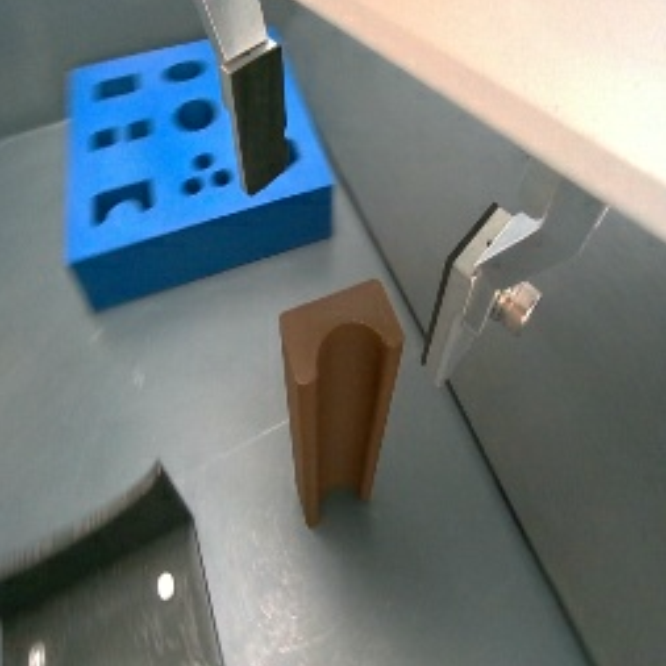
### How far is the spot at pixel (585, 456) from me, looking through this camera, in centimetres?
26.1 cm

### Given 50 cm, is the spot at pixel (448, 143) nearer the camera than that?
yep

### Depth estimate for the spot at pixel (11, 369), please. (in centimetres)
33.3 cm

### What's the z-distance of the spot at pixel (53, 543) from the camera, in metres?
0.222 m

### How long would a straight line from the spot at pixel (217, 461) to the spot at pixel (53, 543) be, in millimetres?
108 mm

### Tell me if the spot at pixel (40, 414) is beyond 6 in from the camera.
yep

